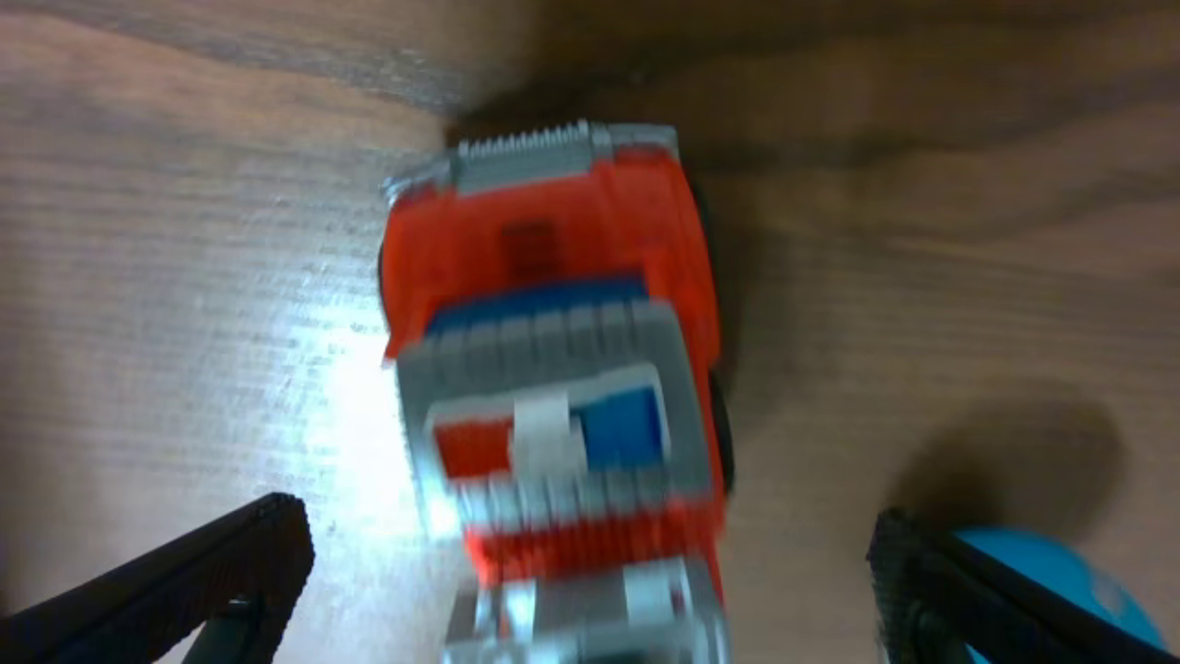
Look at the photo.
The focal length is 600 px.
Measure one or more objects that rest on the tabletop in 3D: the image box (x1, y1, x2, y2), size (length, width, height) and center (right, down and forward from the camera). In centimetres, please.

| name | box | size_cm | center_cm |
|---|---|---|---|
| red toy truck | [378, 122, 734, 598] | [5.7, 5.2, 7.0] | [-0.7, -0.5, 10.6] |

